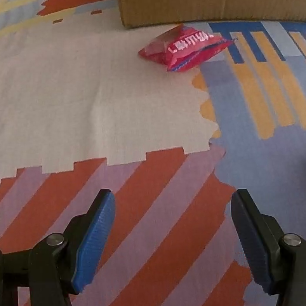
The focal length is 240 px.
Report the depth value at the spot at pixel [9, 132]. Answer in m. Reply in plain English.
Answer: Depth: 0.181 m.
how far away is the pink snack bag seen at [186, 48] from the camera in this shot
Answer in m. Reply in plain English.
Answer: Maybe 0.152 m.
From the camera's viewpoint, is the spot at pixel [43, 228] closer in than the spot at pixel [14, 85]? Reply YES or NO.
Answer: YES
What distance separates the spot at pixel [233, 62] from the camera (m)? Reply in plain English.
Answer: Around 0.190 m.
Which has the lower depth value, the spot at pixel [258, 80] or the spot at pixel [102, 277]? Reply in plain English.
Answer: The spot at pixel [102, 277] sits closer.
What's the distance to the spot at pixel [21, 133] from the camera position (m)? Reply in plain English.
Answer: Somewhere near 0.179 m.
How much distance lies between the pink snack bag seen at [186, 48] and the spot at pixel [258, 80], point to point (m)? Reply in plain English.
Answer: I'd say 0.072 m.
